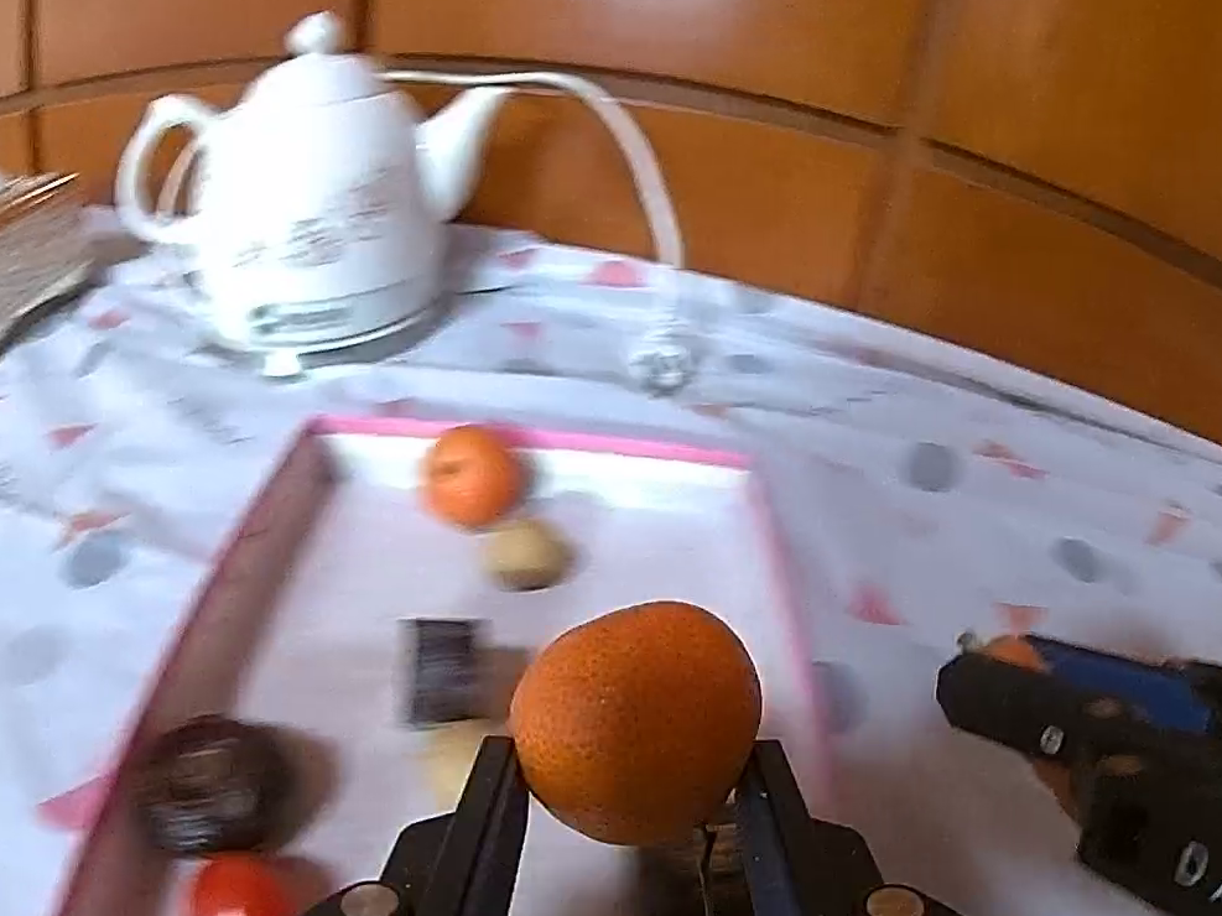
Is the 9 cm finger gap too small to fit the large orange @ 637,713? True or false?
False
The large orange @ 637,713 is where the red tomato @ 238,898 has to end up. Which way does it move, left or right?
Right
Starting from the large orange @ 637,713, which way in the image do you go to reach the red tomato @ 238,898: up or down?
Down
